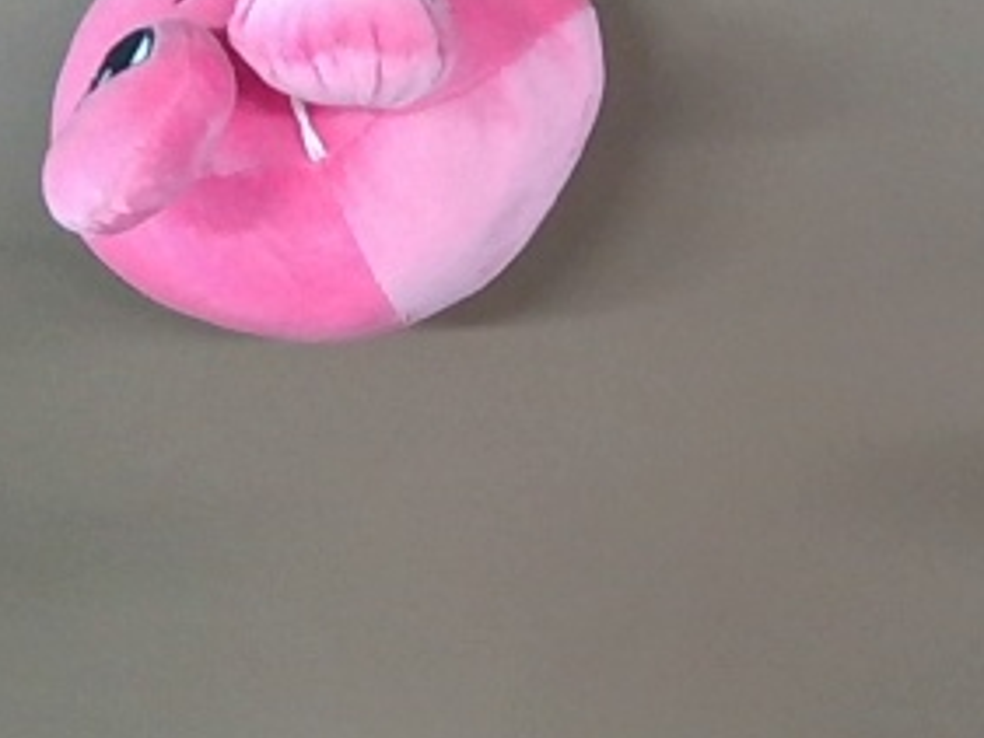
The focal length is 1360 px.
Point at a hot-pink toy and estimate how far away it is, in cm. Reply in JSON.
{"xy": [330, 96], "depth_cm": 34.3}
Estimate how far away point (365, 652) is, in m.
0.592
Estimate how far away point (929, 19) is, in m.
0.514
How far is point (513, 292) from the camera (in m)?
0.545
